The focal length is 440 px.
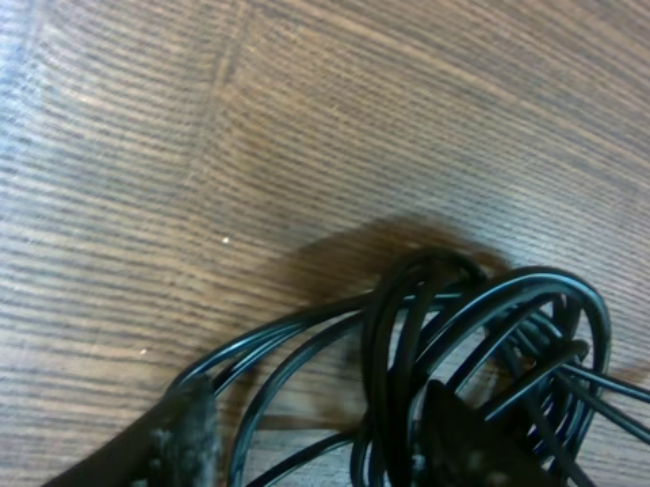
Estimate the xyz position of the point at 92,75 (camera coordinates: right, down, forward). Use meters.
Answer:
(-0.048, -0.035, 0.090)

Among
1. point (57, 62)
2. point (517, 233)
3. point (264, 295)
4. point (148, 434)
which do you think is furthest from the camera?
point (517, 233)

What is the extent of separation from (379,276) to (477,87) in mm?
57

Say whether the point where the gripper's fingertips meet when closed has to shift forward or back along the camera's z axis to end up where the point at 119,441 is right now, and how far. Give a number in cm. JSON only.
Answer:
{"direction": "back", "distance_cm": 3.1}

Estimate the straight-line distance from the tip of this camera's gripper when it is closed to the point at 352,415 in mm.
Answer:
35

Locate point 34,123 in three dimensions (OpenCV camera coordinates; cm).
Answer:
(-5.9, -2.4, 8.9)

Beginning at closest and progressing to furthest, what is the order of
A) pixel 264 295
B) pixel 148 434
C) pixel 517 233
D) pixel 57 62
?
1. pixel 148 434
2. pixel 57 62
3. pixel 264 295
4. pixel 517 233

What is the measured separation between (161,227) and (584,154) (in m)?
0.123

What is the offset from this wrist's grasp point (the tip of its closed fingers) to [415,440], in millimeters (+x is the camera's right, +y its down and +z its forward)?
(21, 9, 1)

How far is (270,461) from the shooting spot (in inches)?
4.73

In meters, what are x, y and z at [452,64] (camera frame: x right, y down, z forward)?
(0.033, -0.047, 0.115)

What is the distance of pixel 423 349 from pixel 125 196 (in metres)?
0.076

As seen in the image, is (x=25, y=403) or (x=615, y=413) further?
(x=615, y=413)

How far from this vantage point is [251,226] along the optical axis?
10.6 cm

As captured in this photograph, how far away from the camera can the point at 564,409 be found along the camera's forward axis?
13.2 centimetres

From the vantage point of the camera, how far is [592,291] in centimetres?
11.9

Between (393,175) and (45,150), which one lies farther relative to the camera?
(393,175)

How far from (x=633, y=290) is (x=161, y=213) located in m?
0.155

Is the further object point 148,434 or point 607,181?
point 607,181

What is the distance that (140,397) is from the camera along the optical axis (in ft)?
0.347

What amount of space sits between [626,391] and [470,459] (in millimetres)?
100

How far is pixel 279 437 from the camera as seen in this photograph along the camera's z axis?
119 millimetres

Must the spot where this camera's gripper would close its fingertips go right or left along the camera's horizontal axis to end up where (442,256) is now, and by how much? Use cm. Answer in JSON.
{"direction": "right", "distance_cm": 3.3}

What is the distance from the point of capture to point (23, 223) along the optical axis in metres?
0.091

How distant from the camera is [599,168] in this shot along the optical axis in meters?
0.136

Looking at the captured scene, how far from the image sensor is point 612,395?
158 mm

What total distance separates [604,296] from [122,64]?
0.158m
